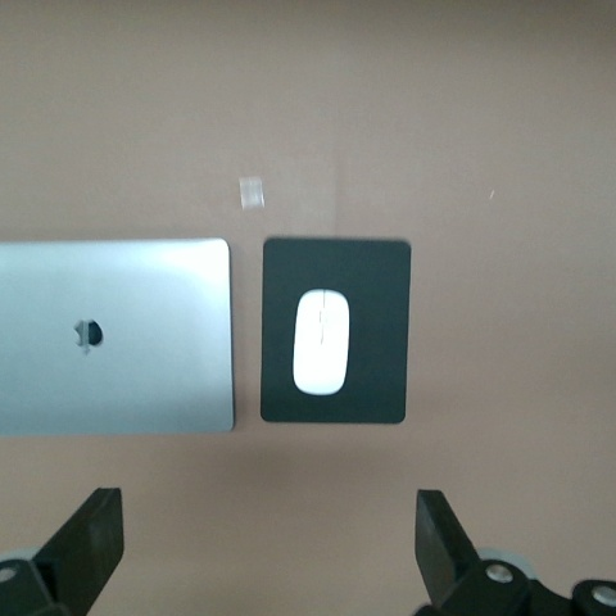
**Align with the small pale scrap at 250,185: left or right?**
Left.

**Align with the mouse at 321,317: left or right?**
Right.

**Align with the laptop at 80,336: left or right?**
Left.

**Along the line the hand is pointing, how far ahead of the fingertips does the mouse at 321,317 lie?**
39.3 cm.

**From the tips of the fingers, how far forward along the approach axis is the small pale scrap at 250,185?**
39.3 cm.

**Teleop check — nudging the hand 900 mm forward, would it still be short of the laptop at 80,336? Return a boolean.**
False

